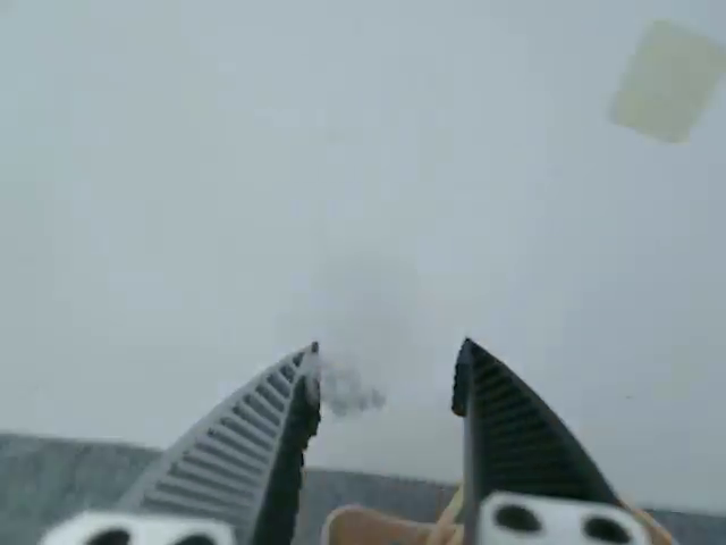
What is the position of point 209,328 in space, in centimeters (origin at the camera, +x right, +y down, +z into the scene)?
(-11.2, 4.0, 37.6)

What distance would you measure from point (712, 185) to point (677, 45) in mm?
102

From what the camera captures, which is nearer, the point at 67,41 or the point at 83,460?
the point at 67,41

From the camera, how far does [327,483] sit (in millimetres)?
434

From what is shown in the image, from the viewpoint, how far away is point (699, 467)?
493 millimetres

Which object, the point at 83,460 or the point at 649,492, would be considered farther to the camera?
the point at 649,492

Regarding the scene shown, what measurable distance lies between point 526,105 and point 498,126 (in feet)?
0.067

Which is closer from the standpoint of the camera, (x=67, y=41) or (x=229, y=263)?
(x=67, y=41)

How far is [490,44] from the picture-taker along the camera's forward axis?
292 millimetres

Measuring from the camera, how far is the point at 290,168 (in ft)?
1.044

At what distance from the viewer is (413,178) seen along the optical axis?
0.328 metres

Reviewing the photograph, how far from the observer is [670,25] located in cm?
30.0

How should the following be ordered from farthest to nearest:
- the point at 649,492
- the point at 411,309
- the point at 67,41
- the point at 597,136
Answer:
the point at 649,492 → the point at 411,309 → the point at 597,136 → the point at 67,41

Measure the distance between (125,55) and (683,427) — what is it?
0.525 metres

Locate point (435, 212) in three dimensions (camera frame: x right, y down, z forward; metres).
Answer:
(0.049, -0.041, 0.342)

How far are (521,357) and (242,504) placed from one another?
1.196 ft

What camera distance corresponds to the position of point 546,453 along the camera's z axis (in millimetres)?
88

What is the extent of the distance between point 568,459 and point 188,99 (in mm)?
279

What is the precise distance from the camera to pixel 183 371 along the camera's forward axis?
395 mm

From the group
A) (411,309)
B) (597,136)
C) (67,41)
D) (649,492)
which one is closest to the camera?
(67,41)

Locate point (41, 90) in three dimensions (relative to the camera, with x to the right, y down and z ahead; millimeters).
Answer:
(-177, -102, 284)

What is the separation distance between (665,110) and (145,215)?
1.101 ft

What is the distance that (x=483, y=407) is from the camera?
4.02 inches
